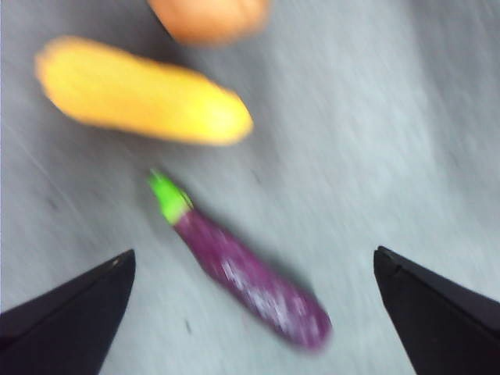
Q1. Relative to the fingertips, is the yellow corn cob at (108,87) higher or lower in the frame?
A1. In the frame, the yellow corn cob at (108,87) appears higher than the fingertips.

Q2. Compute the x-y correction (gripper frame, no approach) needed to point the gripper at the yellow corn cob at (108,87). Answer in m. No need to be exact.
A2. To line the gripper up with the yellow corn cob at (108,87) in its own frame, it should move 0.09 m left and 0.05 m up.

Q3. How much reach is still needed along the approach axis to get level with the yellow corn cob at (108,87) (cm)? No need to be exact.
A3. The yellow corn cob at (108,87) is 11 cm ahead.

